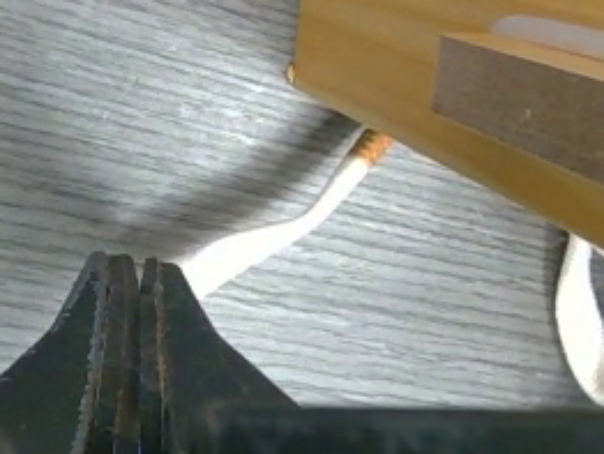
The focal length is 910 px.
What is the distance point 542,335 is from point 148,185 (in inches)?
3.95

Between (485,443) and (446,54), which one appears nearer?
(485,443)

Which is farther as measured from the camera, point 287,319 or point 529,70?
point 287,319

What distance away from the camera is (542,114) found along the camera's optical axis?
0.09 meters

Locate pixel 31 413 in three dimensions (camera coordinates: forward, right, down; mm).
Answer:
(82, -25, 17)

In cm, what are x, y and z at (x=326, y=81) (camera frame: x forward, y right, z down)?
(14.8, 0.4, -2.4)

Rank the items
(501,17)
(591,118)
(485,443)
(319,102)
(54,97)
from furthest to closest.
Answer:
(319,102)
(54,97)
(501,17)
(591,118)
(485,443)

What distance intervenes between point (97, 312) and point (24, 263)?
0.04m

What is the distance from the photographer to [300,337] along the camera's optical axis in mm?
183

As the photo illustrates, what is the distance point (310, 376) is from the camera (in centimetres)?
18.7

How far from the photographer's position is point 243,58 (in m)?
0.16

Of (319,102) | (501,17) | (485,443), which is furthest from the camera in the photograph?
(319,102)

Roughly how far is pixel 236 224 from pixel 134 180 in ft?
0.07

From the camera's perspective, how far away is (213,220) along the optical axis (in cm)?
16.5

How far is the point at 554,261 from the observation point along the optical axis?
20.5 centimetres

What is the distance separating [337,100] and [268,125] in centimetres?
2.1

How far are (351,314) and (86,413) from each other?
10.7cm

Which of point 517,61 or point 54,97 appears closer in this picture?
point 517,61

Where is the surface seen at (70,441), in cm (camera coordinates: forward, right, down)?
(7.5, -2.0, 1.8)

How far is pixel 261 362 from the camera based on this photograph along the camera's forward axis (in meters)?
0.18

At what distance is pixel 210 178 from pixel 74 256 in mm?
28

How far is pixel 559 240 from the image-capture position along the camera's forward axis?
0.20 m

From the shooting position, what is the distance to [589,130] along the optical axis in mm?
85
